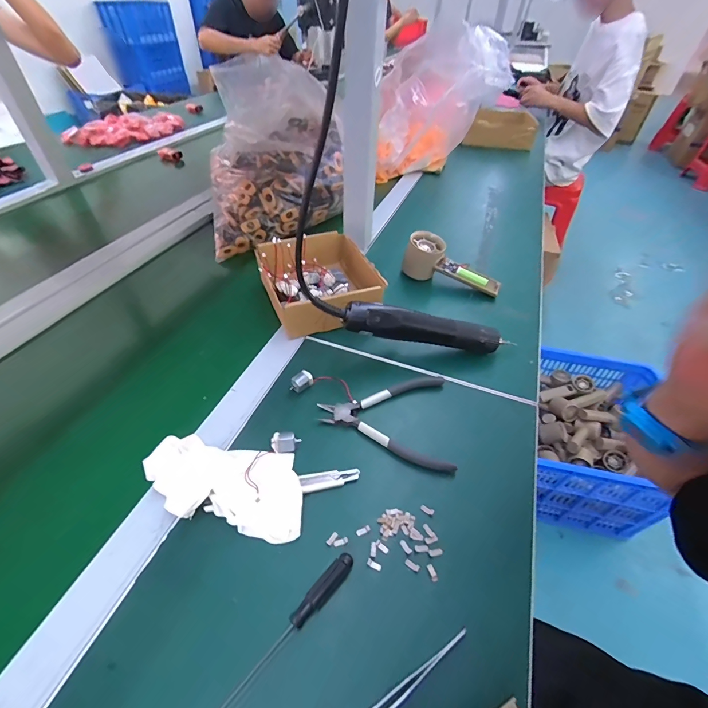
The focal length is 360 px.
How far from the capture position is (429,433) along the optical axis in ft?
1.28

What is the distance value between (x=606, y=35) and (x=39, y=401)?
203.2 centimetres

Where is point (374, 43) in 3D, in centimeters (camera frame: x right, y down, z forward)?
(2.5, -38.3, 43.9)

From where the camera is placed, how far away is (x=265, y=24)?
5.783 feet

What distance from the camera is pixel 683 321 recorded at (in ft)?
4.92

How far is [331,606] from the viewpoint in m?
0.28

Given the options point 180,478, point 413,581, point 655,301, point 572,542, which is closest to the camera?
point 413,581

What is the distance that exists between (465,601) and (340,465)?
15.1 centimetres

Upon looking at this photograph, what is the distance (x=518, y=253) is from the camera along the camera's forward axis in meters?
0.67

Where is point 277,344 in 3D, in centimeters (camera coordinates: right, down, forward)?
(-10.1, -1.2, 47.0)

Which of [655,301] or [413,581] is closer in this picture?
[413,581]

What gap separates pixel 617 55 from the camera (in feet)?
4.18

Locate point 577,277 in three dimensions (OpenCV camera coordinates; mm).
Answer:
(1117, -383, 1781)

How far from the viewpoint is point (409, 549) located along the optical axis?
0.31 m

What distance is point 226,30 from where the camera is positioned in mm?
1652

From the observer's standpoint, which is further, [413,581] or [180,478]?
[180,478]

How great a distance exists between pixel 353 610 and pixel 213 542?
12.8 cm

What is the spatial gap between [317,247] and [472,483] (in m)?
0.42

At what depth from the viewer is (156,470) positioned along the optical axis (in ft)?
1.14

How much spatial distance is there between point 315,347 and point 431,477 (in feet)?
0.71

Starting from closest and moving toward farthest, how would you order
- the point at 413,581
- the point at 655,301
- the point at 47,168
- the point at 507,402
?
the point at 413,581
the point at 507,402
the point at 47,168
the point at 655,301

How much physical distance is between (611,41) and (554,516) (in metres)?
1.59

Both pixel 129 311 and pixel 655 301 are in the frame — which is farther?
pixel 655 301
